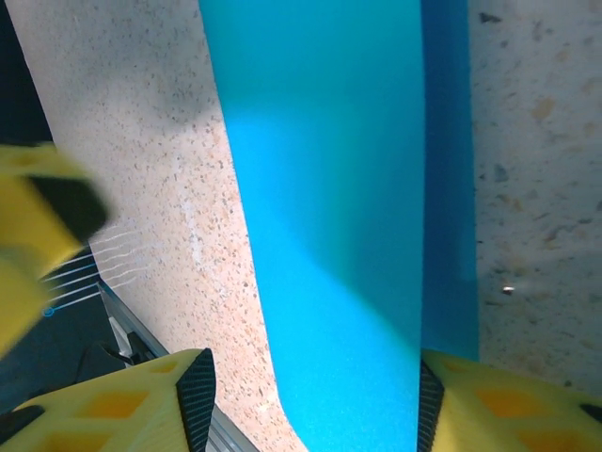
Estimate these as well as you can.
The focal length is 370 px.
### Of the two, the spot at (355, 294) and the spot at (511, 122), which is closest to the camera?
The spot at (511, 122).

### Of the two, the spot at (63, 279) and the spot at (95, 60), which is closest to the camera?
The spot at (95, 60).

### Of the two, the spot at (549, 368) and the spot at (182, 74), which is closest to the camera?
The spot at (549, 368).

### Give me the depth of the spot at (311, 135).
~11 centimeters.

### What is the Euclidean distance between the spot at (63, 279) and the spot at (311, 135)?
~69 centimeters.

